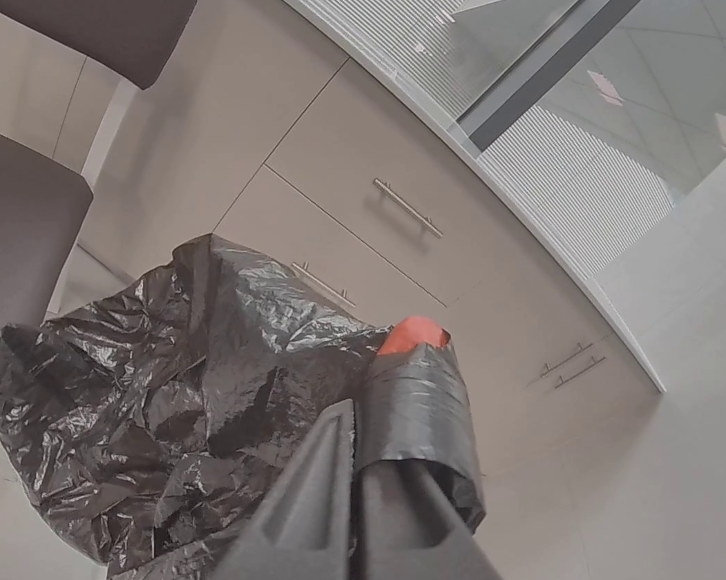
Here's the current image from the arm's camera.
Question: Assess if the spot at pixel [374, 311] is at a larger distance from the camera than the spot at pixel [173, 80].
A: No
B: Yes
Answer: B

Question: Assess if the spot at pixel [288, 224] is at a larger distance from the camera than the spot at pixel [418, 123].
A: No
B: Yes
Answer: B

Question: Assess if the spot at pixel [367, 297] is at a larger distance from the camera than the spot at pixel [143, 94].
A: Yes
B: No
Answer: A

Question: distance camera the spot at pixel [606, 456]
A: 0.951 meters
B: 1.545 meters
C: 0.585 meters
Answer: A

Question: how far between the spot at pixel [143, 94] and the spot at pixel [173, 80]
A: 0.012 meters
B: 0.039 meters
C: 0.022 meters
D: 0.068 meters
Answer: D

